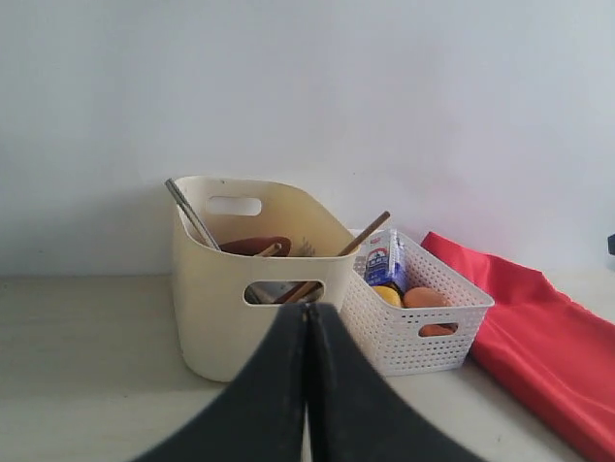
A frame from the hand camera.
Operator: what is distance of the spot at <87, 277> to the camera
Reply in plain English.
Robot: Around 59.9 cm.
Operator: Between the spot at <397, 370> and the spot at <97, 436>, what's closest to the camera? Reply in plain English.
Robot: Should be the spot at <97, 436>.
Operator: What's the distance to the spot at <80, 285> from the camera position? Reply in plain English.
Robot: Looks like 57.8 cm.
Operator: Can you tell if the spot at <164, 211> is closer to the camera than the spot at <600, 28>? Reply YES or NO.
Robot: YES
